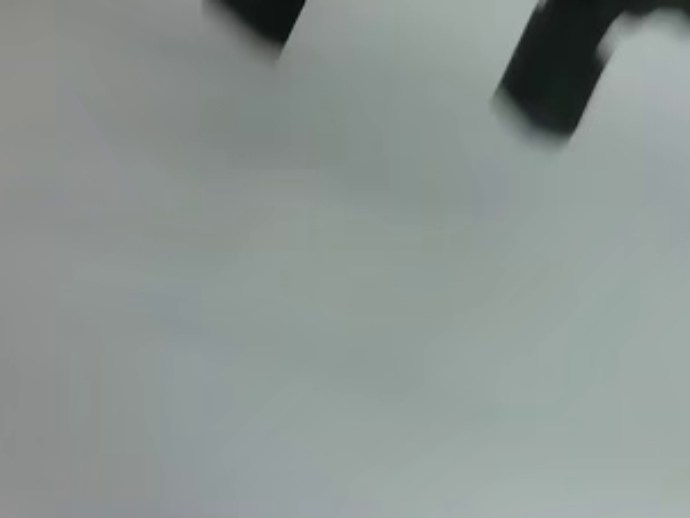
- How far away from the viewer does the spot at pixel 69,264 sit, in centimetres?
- Its depth is about 32.1 centimetres.
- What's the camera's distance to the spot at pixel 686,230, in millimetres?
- Depth: 356 millimetres.
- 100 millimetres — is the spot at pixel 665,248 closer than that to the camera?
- no
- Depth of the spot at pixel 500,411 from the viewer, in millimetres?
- I'd estimate 319 millimetres.
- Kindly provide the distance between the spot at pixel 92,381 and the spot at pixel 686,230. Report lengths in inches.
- The distance is about 6.1 inches.
